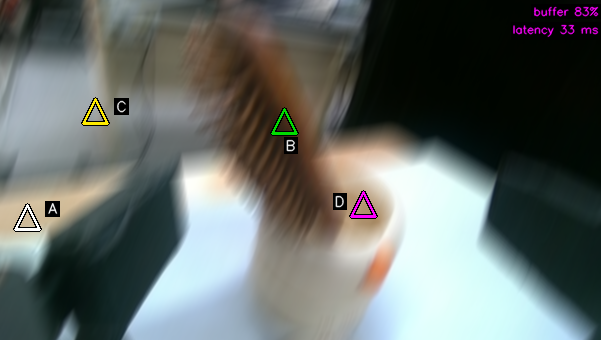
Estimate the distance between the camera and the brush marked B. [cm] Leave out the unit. 12.3
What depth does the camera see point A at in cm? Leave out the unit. 29.1
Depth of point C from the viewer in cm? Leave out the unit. 186.9
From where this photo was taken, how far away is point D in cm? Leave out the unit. 24.3
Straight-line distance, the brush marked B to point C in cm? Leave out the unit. 217.3
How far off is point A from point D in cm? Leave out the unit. 31.5
